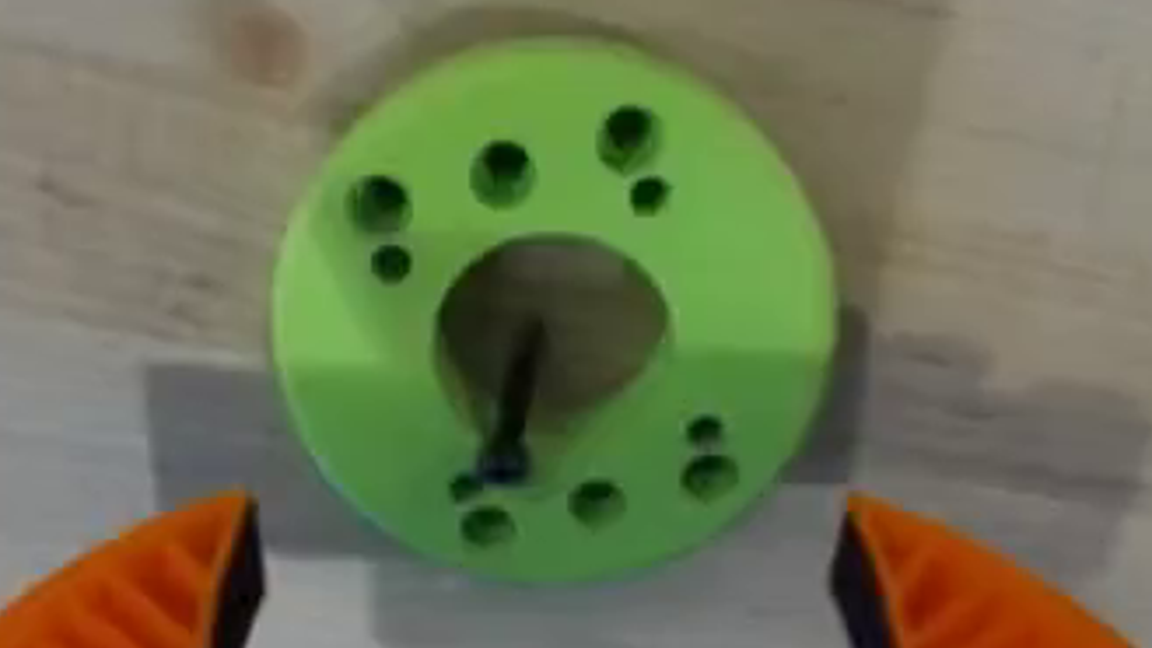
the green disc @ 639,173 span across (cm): 8.7
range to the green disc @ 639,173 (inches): 7.4
